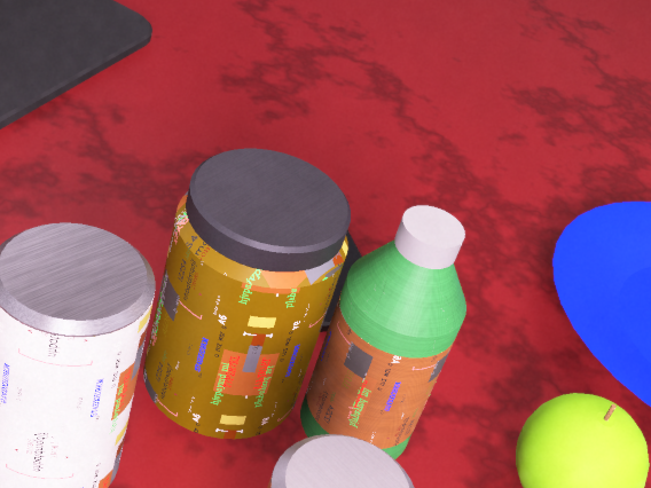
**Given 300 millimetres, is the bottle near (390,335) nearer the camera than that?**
nope

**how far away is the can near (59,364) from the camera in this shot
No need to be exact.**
431 millimetres

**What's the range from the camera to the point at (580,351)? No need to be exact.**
676 millimetres

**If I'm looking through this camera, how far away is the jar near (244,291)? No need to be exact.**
484 millimetres

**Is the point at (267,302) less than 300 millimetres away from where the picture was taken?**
nope

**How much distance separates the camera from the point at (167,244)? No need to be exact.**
657 millimetres

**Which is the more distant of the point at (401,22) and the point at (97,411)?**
the point at (401,22)

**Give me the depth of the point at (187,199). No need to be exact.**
497 millimetres

